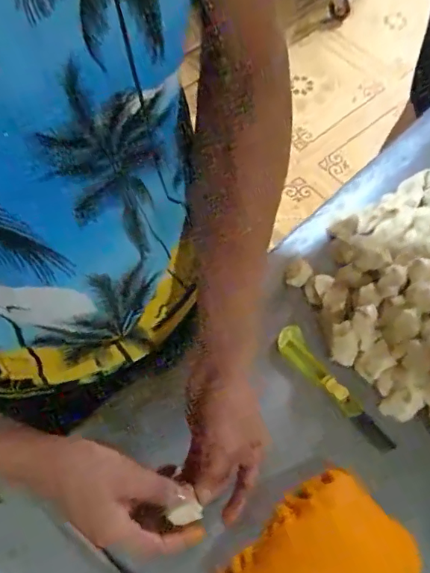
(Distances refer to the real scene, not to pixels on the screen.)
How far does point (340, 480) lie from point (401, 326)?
0.184 metres

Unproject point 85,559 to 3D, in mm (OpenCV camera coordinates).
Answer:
(-128, 268, 412)

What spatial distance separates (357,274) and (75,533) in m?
0.416

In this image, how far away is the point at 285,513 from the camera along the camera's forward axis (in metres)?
0.420

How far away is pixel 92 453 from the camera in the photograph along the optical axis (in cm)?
38.0

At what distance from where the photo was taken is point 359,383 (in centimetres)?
49.4

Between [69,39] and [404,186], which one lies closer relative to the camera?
[69,39]

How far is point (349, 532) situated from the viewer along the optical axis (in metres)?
0.400

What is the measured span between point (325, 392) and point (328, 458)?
7.8 centimetres

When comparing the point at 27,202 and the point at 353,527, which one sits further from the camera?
the point at 353,527

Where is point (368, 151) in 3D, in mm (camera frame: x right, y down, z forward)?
(631, -526, 1903)

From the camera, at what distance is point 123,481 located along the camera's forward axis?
0.372m

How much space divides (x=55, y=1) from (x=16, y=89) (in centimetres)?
4.5

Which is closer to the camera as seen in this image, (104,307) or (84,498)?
(84,498)

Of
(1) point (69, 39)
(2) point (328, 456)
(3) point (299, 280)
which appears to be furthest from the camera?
(3) point (299, 280)

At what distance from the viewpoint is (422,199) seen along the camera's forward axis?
0.605 meters

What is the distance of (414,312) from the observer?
1.575 feet

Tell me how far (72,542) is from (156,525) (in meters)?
0.118

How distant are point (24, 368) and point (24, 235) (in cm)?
19.4

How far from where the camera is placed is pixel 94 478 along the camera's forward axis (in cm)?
37.0

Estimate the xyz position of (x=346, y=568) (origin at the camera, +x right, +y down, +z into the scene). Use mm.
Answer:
(129, 279, 384)

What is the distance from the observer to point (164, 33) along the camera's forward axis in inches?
11.94

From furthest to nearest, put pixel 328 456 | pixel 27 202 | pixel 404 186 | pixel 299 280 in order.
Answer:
pixel 404 186, pixel 299 280, pixel 328 456, pixel 27 202
